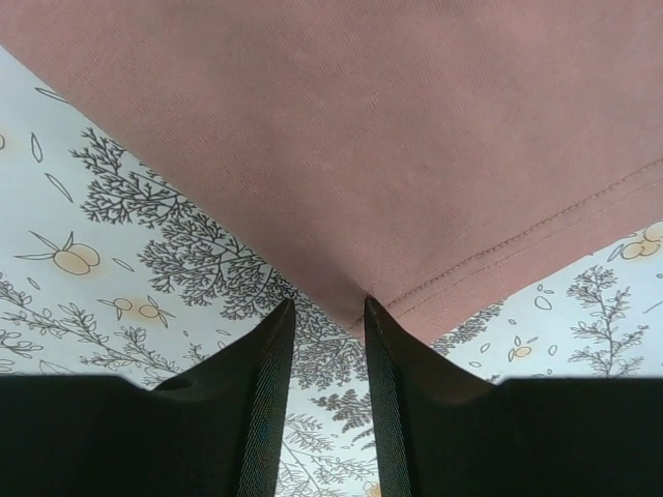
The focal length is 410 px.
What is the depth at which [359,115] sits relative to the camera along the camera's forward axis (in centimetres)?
10.6

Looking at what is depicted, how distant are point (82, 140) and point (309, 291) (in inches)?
3.19

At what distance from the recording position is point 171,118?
0.102 m

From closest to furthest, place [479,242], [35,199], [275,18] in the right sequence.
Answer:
1. [275,18]
2. [35,199]
3. [479,242]

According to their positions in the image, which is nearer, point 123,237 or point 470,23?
point 470,23

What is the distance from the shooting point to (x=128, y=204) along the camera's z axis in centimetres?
11.8

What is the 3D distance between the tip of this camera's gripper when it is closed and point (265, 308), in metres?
0.023

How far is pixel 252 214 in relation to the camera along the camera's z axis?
12.2 centimetres

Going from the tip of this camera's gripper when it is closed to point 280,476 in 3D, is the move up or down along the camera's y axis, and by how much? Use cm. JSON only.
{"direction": "down", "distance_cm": 12.0}

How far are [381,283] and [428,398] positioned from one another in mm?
83

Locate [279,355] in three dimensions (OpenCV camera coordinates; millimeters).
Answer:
(-14, 26, 105)

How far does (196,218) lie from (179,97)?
0.121ft

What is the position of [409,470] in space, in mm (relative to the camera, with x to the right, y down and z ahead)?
(12, 34, 63)

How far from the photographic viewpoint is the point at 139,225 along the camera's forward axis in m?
0.123

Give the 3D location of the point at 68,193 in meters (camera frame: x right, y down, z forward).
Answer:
(-0.074, -0.017, 0.114)

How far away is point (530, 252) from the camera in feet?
0.460

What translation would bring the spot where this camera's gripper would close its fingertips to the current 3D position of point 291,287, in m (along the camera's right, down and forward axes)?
(-0.013, -0.007, -0.004)

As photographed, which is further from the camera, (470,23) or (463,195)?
(463,195)

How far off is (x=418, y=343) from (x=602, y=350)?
5.41 inches

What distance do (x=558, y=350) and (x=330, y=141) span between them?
0.146m

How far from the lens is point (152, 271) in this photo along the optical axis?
13.5 cm

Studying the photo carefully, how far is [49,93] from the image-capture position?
97 millimetres

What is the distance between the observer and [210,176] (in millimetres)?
113

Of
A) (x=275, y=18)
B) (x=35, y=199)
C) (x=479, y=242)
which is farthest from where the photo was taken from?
(x=479, y=242)

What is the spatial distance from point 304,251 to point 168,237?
0.140 feet

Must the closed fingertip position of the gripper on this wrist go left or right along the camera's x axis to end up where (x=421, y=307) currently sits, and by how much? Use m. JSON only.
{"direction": "right", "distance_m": 0.034}

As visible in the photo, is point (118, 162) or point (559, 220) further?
point (559, 220)
